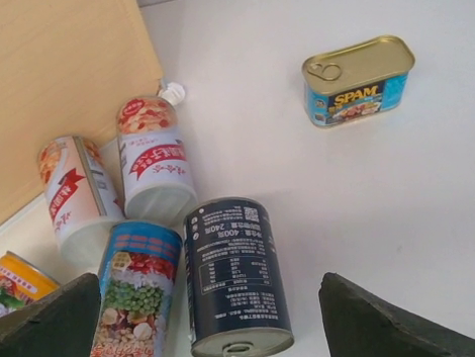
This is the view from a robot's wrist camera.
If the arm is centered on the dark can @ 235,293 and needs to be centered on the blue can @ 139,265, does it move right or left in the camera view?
left
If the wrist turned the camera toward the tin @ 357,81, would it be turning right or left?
right
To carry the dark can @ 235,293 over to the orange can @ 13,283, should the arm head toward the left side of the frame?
yes
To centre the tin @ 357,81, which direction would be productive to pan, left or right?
right
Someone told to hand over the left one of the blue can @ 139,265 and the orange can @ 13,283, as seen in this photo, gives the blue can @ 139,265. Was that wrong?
yes
